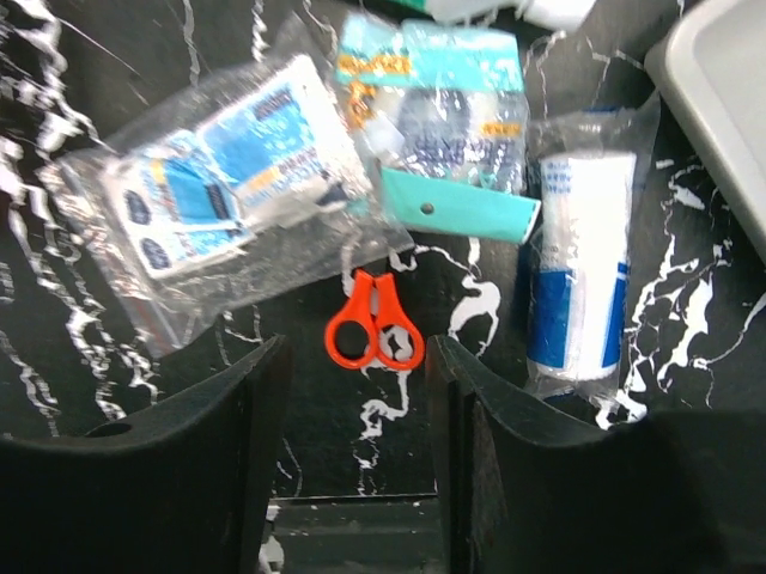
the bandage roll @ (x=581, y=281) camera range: 16 centimetres.
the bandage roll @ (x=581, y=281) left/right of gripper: Right.
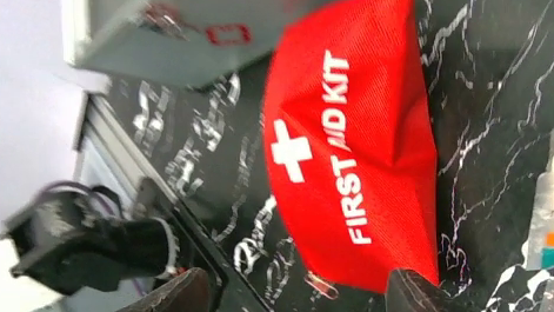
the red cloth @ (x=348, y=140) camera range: 25 centimetres.
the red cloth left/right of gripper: Right.
